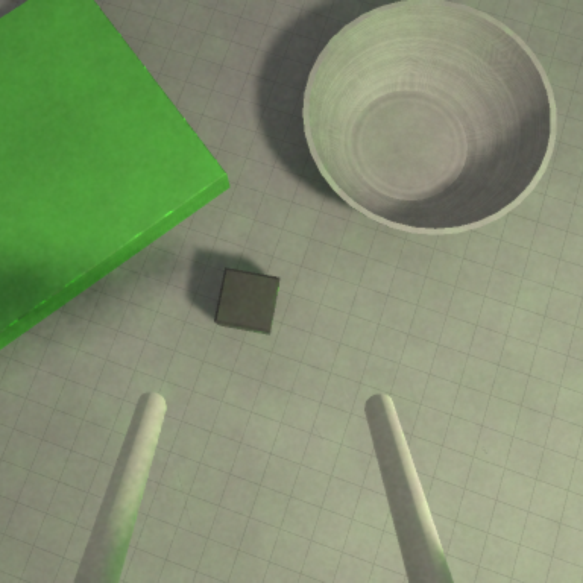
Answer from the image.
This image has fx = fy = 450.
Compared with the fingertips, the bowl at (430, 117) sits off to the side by 97 millimetres to the right.
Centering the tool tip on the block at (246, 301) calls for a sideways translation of 10 millimetres to the left.
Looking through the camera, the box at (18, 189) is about 248 millimetres away.
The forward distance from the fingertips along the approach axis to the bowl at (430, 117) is 181 millimetres.
